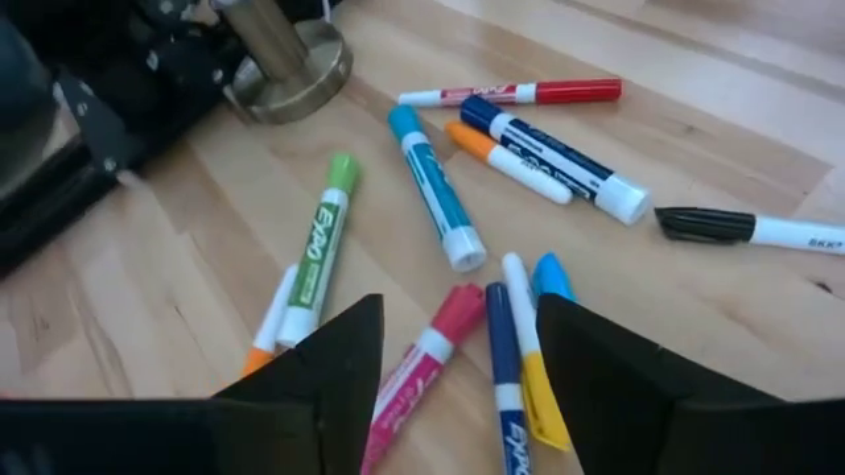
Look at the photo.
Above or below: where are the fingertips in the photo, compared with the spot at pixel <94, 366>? The fingertips appear above the spot at pixel <94, 366> in the photo.
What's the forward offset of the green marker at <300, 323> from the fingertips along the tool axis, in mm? Roughly 92 mm ahead of the tips.
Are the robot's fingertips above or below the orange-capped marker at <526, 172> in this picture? In the picture, the robot's fingertips are below the orange-capped marker at <526, 172>.
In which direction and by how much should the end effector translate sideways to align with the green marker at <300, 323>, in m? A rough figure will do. 0.07 m to the left.
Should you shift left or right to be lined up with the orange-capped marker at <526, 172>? Right for the orange-capped marker at <526, 172>.
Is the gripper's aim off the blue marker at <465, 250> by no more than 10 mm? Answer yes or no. No
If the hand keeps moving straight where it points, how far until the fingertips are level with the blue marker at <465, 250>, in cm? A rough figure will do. 10 cm.
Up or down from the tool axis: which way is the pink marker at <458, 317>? The gripper should go down.
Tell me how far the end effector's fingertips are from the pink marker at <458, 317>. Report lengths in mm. Estimated at 86 mm.
